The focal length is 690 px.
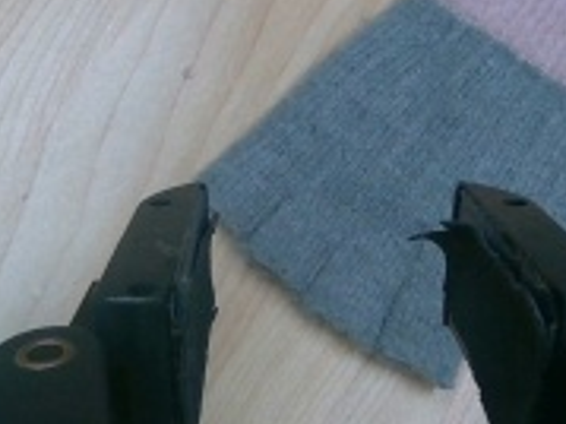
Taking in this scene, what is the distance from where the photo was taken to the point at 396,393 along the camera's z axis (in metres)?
0.19

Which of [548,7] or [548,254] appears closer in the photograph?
[548,254]

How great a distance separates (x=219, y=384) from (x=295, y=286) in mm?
35

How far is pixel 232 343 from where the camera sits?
0.631 ft

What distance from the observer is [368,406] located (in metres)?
0.19

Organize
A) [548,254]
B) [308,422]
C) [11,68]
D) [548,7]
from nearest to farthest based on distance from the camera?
[548,254], [308,422], [11,68], [548,7]

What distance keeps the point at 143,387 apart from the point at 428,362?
0.13 metres

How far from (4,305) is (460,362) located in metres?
0.13

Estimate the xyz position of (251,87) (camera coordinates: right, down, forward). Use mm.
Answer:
(-10, -39, 220)

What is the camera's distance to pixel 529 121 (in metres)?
0.23

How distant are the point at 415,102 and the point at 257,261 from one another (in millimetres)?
74

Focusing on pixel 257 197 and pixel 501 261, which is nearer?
pixel 501 261

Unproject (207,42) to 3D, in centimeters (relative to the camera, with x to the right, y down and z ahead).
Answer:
(-2.4, -5.4, 22.3)

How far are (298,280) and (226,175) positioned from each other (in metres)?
0.04

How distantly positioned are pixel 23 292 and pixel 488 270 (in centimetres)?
13.9

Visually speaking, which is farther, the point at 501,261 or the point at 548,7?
the point at 548,7

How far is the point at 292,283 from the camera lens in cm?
19.7

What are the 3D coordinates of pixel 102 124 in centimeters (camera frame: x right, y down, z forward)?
(-5.4, -2.6, 20.9)

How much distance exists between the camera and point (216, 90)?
0.715 feet

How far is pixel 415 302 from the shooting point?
0.20 meters

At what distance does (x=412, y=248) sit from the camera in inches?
8.16

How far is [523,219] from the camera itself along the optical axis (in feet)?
0.32

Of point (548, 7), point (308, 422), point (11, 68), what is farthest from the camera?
point (548, 7)
